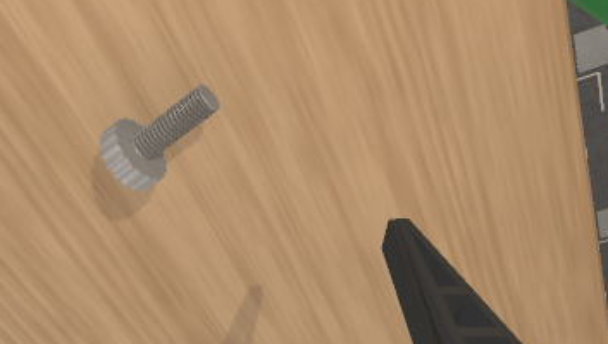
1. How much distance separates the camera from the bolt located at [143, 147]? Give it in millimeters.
About 177 millimeters.
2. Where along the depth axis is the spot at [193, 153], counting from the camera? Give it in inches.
7.9 inches or so.
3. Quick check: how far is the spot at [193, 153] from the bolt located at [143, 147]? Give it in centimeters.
I get 2.7 centimeters.
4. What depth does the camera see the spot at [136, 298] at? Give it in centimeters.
Maybe 24.4 centimeters.
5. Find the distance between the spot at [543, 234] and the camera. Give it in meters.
0.248 meters.
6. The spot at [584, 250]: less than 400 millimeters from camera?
yes
